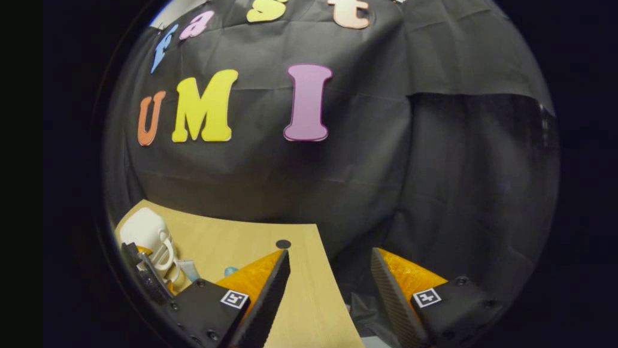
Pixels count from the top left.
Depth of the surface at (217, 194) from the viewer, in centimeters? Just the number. 72.4
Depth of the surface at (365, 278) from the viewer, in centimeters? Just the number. 92.5
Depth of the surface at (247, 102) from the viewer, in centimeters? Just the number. 65.2
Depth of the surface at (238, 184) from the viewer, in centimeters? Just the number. 72.3
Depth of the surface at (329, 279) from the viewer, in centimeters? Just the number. 47.8
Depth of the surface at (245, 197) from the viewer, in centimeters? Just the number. 73.9
